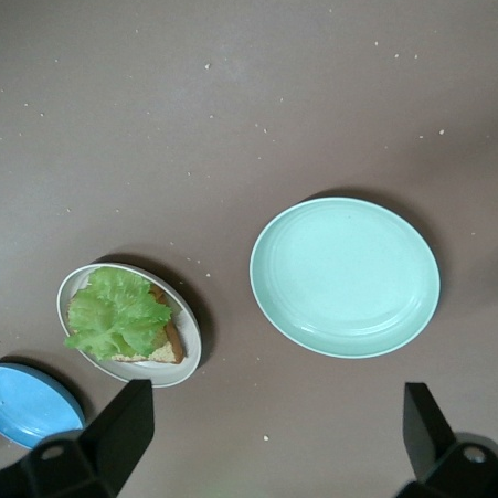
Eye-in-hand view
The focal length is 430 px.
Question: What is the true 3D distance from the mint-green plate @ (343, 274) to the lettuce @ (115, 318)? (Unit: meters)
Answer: 0.300 m

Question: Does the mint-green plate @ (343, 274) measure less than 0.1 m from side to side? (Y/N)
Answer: N

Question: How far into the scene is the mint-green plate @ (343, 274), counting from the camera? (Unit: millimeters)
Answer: 466 mm

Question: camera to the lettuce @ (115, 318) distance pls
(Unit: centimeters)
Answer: 53.9 cm

